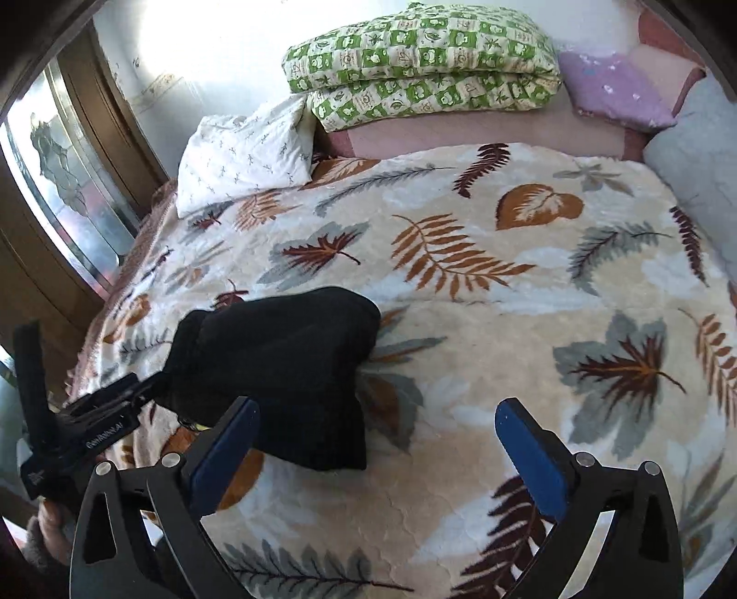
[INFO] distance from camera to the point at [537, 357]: 21 cm
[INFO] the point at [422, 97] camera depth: 39 cm
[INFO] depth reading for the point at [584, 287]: 24 cm
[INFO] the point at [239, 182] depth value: 51 cm
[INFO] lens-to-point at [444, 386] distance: 22 cm
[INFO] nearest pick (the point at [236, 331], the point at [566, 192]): The point at [236, 331]
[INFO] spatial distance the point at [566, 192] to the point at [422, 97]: 29 cm
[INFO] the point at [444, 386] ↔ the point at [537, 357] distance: 9 cm
